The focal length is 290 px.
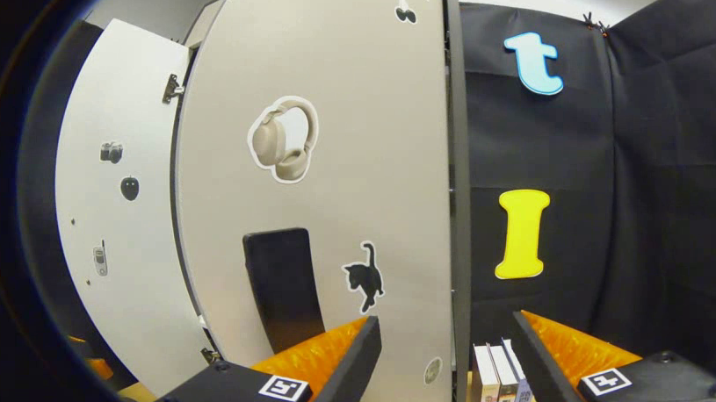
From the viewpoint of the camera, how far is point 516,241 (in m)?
0.682

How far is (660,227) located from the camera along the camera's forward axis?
0.423 meters

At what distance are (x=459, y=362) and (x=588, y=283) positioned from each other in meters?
0.726

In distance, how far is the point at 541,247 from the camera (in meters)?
0.677

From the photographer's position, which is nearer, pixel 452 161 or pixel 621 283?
pixel 452 161

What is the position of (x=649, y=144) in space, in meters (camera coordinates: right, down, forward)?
(0.821, -0.189, 0.460)

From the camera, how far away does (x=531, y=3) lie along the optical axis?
694 millimetres

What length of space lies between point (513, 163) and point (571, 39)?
0.662 meters

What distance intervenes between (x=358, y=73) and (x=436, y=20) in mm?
172

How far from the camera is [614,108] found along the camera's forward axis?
611 mm

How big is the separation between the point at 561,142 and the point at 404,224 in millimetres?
741

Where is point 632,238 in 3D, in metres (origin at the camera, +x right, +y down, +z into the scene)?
(0.820, 0.148, 0.545)

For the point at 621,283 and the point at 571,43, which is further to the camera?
the point at 571,43

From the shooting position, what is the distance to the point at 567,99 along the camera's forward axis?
2.155 feet

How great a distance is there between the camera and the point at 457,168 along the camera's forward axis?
278mm

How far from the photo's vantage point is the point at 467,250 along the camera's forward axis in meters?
0.286

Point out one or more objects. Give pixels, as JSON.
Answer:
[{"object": "dark handle", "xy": [283, 286]}]

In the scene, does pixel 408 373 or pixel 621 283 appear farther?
pixel 621 283
